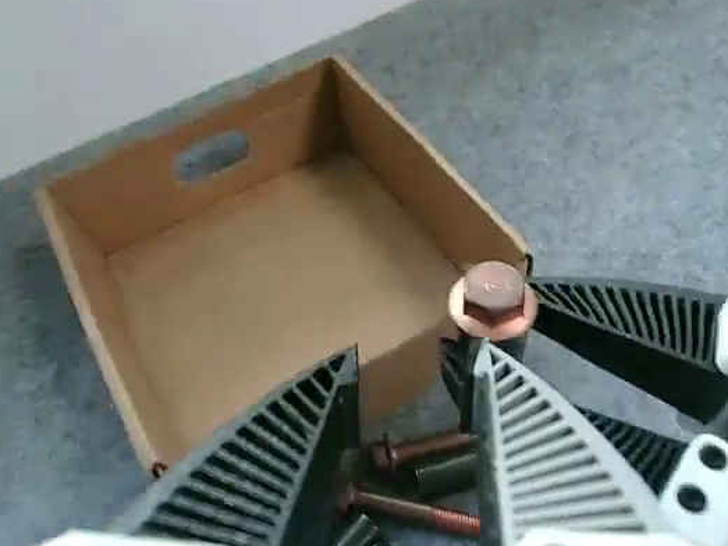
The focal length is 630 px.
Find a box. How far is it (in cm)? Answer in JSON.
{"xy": [290, 227], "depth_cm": 38.8}
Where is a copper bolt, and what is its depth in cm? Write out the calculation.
Position in the image: (389, 457)
Opposite edges: (371, 454), (454, 449)
Apparent span = sqrt((454 - 371)^2 + (454 - 449)^2) = 83 px
Real span: about 3.9 cm
Distance = focal length * real span / apparent span = 630 * 3.9 / 83 = 29.6 cm
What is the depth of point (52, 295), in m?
0.380
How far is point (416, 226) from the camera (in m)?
0.380
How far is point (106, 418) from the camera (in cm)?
32.7
